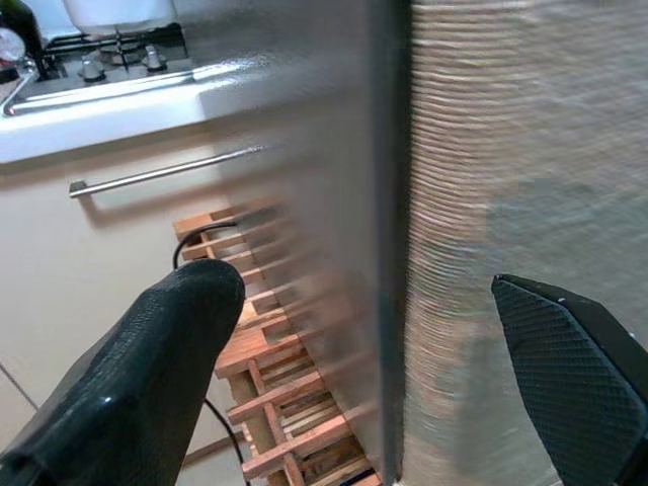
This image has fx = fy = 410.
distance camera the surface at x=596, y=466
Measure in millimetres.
66mm from the camera.
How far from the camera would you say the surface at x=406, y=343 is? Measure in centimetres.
The camera is 14.2cm from the surface at x=406, y=343.
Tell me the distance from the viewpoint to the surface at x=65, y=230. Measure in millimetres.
It's roughly 484mm from the lens.
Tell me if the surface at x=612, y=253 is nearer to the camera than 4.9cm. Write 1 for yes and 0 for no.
0
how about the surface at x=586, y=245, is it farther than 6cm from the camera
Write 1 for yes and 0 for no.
1
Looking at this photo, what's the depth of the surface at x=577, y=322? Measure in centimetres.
7.1cm, roughly.
